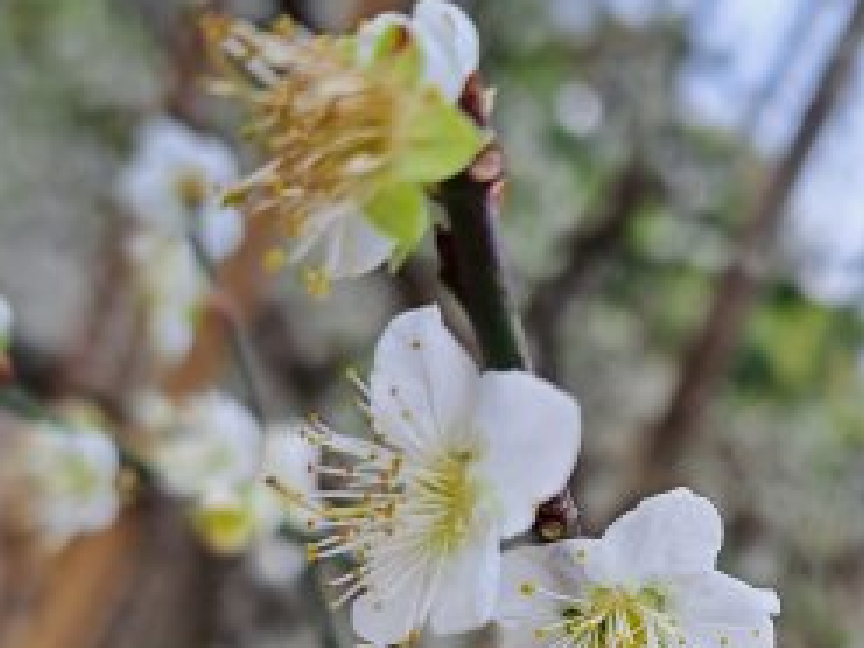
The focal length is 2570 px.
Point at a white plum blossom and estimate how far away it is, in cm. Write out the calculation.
Location: (438, 481)
Edges: (379, 646), (477, 369)
Apparent size = sqrt((477 - 379)^2 + (646 - 369)^2) = 294 px
Physical size ≈ 2.3 cm
Depth = focal length * physical size / apparent size = 2570 * 2.3 / 294 = 20.1 cm
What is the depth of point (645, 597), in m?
0.206
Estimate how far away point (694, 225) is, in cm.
59.8
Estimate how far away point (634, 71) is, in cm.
61.3
